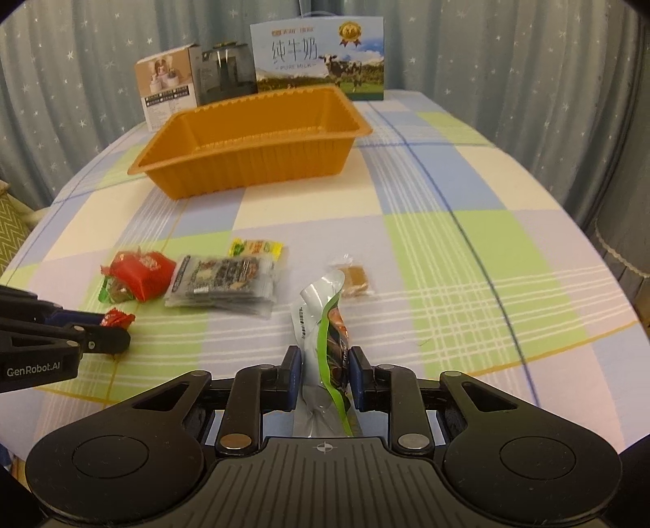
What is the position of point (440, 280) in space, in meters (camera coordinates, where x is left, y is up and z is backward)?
(-0.091, 0.000, -0.225)

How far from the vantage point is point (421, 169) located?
35.0 centimetres

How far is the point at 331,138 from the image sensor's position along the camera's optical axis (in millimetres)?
281

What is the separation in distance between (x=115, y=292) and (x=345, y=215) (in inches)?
8.87

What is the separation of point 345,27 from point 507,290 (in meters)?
0.59

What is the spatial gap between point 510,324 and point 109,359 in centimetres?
30.4

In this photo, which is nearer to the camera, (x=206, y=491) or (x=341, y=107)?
(x=206, y=491)

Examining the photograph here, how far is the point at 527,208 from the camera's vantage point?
0.29 meters

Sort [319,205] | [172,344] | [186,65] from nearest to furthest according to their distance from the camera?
1. [172,344]
2. [319,205]
3. [186,65]

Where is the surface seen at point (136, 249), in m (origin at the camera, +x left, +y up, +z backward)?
(0.198, 0.034, -0.275)

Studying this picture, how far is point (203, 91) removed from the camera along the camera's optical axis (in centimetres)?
53.5

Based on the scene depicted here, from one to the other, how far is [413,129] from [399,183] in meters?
0.20

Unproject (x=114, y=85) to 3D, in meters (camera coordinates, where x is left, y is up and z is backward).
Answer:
(0.651, 0.607, -0.622)

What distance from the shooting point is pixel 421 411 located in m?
0.07

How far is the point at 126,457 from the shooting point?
0.04 metres

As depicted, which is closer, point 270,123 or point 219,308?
point 219,308

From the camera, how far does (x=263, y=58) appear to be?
0.49m

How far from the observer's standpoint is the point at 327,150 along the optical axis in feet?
1.00

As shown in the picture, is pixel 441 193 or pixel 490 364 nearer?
pixel 490 364

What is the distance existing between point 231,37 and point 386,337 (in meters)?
0.92

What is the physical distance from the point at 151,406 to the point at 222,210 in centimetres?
27.0

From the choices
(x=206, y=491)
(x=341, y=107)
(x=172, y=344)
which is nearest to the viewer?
(x=206, y=491)

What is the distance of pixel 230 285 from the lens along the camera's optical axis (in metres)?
0.20
